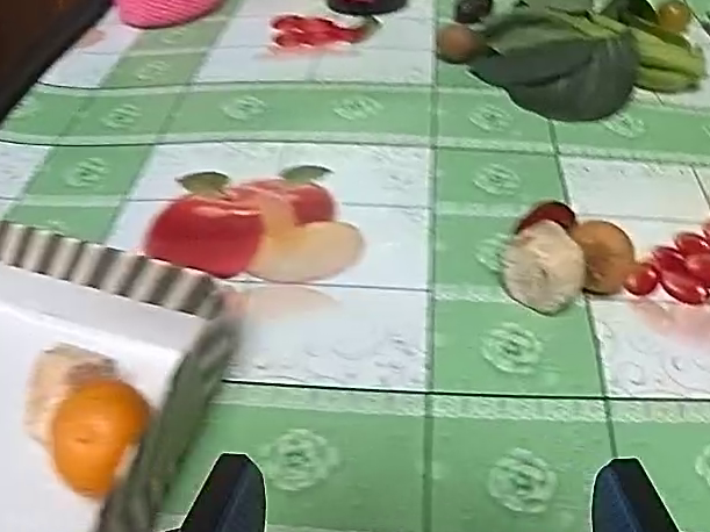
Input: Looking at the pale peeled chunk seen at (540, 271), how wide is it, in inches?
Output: The pale peeled chunk seen at (540, 271): about 1.2 inches.
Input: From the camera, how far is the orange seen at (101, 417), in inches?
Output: The depth is 7.0 inches.
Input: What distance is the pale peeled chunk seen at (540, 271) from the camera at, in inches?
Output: The camera is 9.7 inches from the pale peeled chunk seen at (540, 271).
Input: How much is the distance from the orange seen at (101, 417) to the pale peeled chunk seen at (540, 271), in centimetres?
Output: It comes to 15.0 centimetres.
